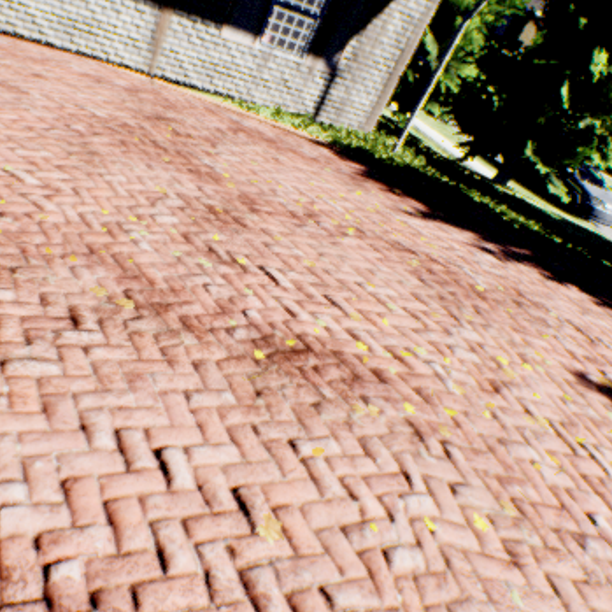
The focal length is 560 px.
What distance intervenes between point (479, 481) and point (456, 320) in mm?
2138

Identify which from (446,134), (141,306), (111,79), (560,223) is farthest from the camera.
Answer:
(446,134)

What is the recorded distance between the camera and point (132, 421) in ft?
10.1

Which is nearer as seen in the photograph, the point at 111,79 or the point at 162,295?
the point at 162,295

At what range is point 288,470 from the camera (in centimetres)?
328

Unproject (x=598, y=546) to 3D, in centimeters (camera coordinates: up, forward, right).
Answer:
(-147, 401, 176)

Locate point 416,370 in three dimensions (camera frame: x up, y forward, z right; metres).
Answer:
(-0.49, 4.72, 0.82)

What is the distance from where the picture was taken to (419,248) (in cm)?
713

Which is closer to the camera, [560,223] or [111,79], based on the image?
[111,79]

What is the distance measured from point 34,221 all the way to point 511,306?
16.8 ft

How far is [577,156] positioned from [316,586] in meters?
14.7

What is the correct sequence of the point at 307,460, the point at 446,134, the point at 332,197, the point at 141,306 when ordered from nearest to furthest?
the point at 307,460
the point at 141,306
the point at 332,197
the point at 446,134

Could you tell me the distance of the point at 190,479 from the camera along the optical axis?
2.94m

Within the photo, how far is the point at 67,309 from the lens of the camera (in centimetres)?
363

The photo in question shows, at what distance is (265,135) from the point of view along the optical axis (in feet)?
29.0

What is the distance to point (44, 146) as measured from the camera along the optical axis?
18.2 feet

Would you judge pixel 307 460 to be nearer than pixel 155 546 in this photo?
No

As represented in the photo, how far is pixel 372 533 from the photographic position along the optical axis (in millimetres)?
3169

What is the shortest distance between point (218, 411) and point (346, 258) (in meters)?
3.00

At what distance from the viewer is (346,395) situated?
4079 millimetres

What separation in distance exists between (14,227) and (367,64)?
8544mm

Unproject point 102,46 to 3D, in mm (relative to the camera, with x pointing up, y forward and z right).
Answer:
(4411, 8752, -3441)

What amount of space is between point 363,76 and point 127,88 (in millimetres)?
4848
